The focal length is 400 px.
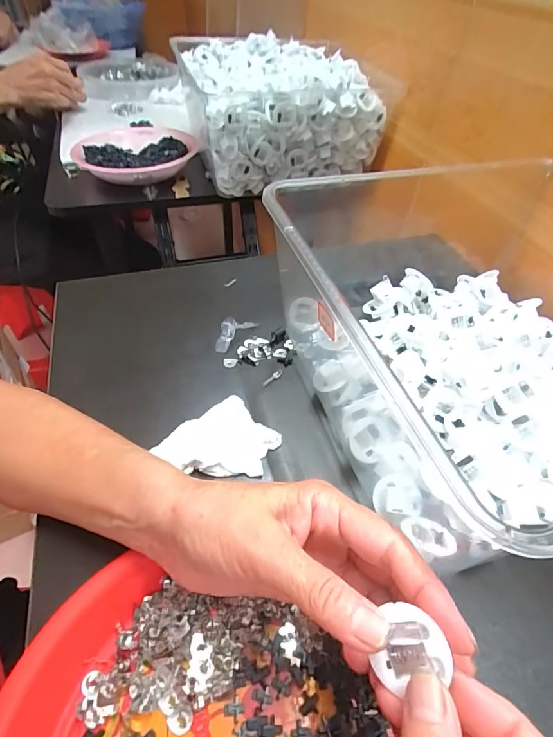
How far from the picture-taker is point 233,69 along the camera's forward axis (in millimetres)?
560

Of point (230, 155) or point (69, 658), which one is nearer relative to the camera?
point (69, 658)

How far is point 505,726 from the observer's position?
135 millimetres

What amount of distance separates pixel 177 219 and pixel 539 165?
5.340ft

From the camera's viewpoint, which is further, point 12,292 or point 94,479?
point 12,292

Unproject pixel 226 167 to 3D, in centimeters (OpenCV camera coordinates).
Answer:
(-7.2, -29.2, 58.6)

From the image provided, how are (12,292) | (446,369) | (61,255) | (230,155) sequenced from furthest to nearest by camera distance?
(12,292)
(61,255)
(230,155)
(446,369)

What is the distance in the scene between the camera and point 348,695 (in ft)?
0.71

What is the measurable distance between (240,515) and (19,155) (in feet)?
3.54

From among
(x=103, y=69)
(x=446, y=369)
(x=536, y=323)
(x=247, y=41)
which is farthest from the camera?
(x=103, y=69)

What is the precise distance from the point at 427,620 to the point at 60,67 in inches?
36.45

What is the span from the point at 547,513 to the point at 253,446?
0.21 metres

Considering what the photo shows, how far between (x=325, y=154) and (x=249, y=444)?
505 mm

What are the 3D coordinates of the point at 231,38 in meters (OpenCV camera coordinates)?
(-0.076, -0.558, 0.684)

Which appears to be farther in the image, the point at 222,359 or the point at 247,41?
the point at 247,41

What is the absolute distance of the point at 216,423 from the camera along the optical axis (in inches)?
12.97

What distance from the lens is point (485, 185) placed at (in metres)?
0.44

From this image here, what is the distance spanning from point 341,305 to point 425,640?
0.16 meters

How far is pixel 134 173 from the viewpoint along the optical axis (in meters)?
0.59

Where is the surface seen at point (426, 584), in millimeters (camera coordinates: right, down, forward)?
(60, 87, 163)

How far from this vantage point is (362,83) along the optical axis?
1.866 ft

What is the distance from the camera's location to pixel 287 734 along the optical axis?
20.7 cm

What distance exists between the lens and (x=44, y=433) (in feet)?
0.86
